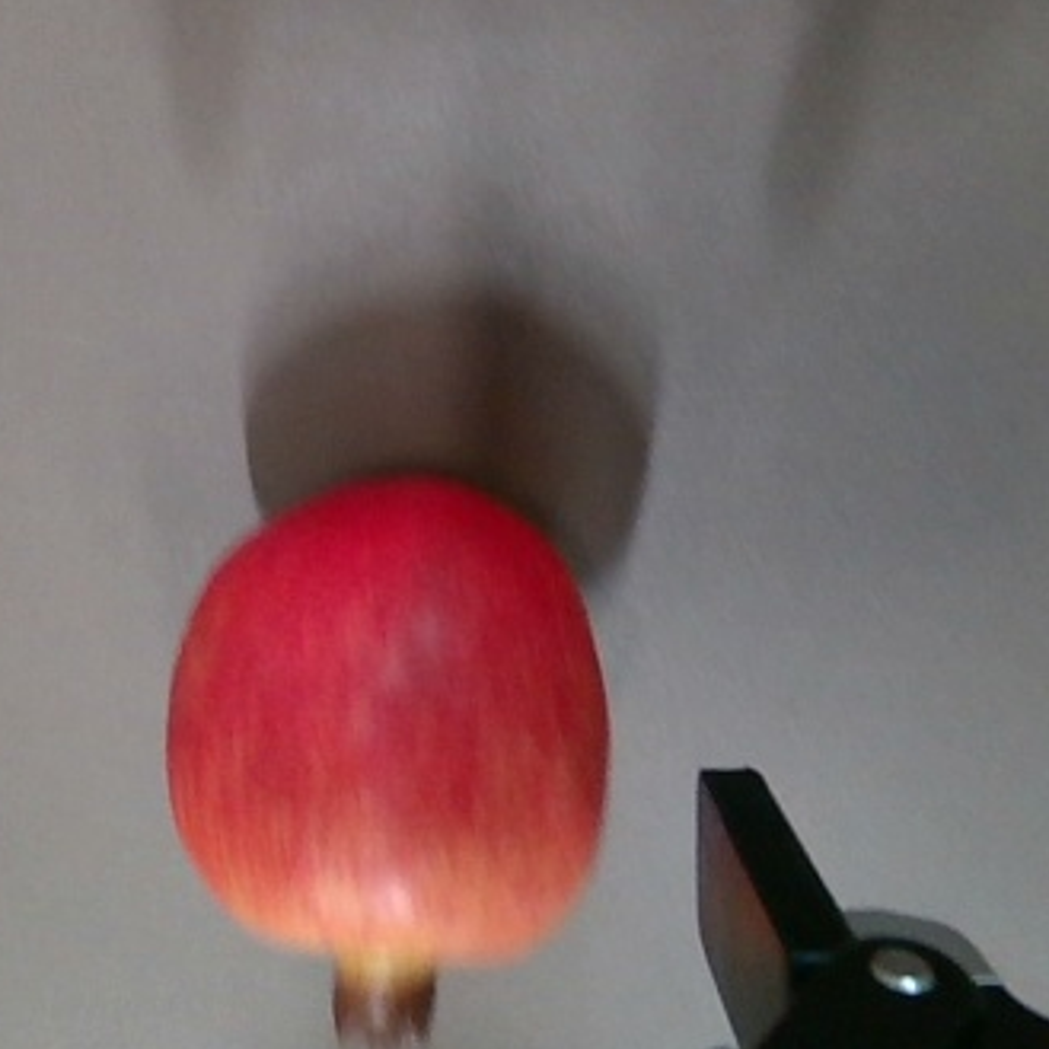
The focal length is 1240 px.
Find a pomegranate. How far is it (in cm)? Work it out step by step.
Position in the image: (387, 690)
Edge pixels: (243, 546), (551, 928)
Size in the image = sqrt((551 - 243)^2 + (928 - 546)^2) = 491 px
True size ≈ 7.3 cm
Depth = focal length * true size / size in the image = 1240 * 7.3 / 491 = 18.4 cm
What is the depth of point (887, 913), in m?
0.255
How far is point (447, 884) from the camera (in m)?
0.170
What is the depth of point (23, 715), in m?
0.275
